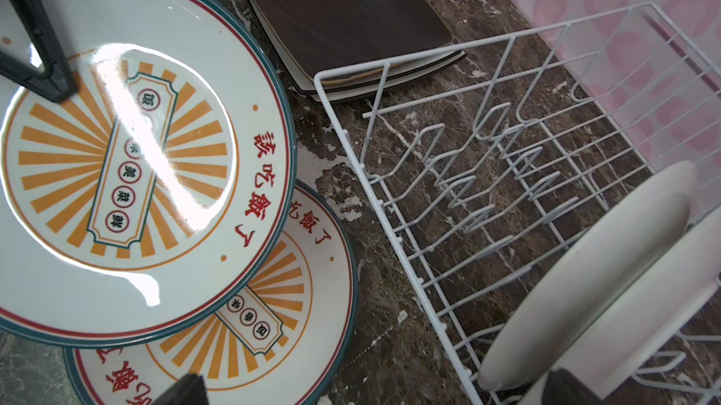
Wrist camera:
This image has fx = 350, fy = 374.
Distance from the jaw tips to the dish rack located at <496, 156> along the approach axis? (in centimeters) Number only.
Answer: 32.0
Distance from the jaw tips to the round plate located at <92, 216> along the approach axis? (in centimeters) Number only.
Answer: 11.6
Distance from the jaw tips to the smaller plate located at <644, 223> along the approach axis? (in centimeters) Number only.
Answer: 8.8
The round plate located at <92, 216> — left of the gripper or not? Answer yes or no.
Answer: Yes.
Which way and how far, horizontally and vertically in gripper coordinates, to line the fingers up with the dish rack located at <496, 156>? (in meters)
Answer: right 0.148 / down 0.060
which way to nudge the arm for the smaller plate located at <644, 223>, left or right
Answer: right
